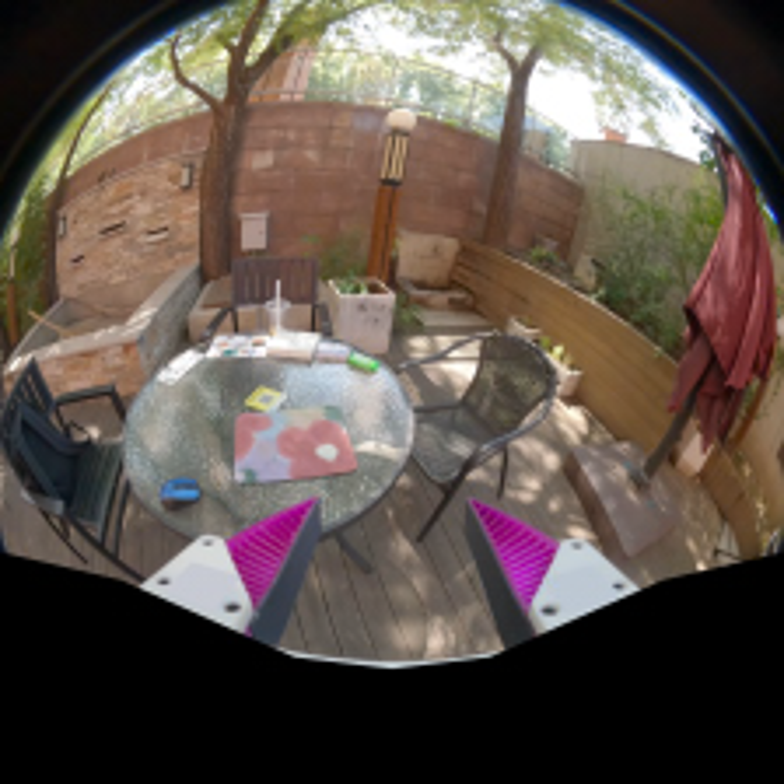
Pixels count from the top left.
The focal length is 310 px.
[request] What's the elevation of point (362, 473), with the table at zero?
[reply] 0.0 inches
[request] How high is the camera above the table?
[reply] 19.5 inches
